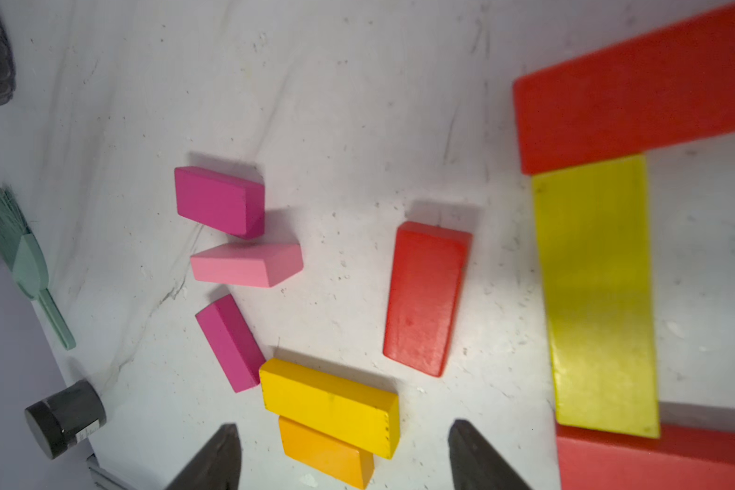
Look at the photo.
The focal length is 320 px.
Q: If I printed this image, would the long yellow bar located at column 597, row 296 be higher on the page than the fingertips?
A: Yes.
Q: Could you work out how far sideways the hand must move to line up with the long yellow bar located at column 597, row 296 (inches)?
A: Roughly 3.3 inches to the right for the long yellow bar located at column 597, row 296.
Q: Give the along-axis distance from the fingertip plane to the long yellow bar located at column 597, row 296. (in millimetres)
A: Approx. 27 millimetres.
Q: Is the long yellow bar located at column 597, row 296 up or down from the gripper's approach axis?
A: For pointing at the long yellow bar located at column 597, row 296, the required vertical shift in the gripper's frame is up.
